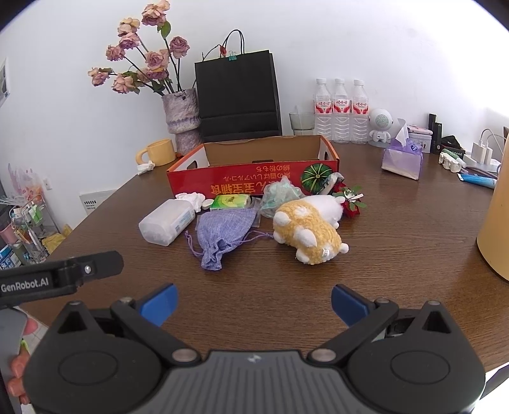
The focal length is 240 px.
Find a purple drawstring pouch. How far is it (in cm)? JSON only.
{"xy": [221, 230], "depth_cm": 33.1}
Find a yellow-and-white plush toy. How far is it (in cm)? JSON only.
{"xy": [306, 223], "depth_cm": 29.1}
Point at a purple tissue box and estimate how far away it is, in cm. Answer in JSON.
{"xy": [401, 160], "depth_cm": 46.5}
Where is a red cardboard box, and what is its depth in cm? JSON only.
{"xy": [230, 167], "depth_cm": 41.9}
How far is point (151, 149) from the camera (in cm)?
73.5
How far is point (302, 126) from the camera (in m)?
0.713
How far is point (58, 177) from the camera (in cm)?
114.5
